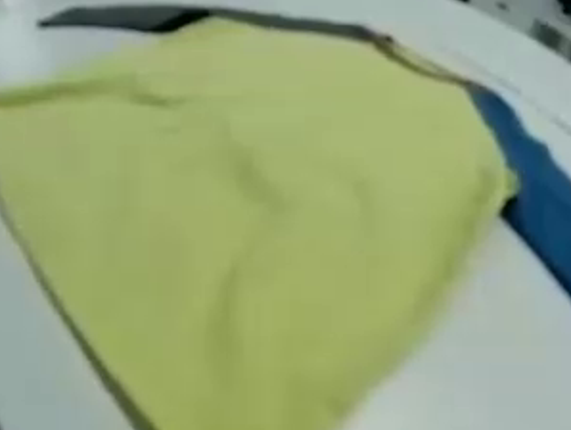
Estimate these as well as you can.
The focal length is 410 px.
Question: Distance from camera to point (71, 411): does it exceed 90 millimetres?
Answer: Yes

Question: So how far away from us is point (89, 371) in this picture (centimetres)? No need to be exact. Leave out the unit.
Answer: 13

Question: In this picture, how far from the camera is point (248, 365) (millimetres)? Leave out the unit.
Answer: 142

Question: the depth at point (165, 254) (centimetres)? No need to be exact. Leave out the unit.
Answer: 18

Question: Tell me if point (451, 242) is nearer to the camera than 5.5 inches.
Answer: No

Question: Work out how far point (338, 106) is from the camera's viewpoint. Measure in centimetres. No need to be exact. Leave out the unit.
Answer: 30

